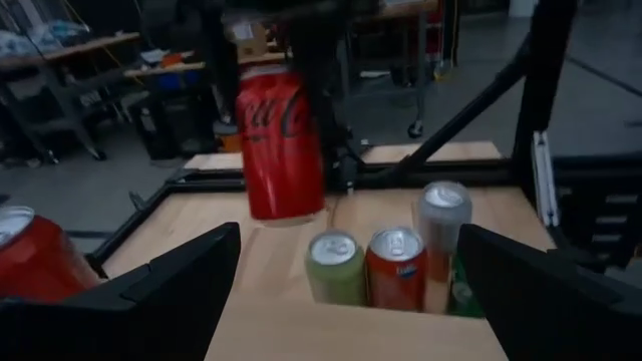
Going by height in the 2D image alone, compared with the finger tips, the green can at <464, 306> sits lower.
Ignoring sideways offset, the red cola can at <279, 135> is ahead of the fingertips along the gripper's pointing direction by 0.15 m.
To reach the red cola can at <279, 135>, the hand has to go left.
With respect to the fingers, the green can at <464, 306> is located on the right.
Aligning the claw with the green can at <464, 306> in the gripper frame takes 0.13 m right and 0.17 m down.
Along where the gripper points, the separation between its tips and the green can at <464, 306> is 0.16 m.
